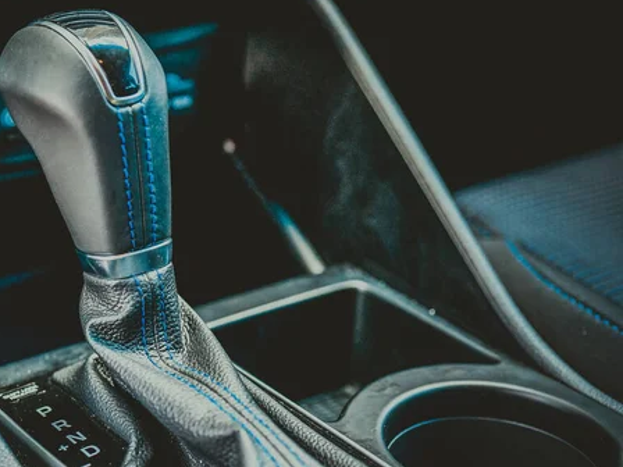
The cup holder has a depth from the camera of 57 centimeters.
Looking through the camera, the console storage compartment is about 66 centimeters away.
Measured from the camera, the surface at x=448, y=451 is 57 centimeters away.
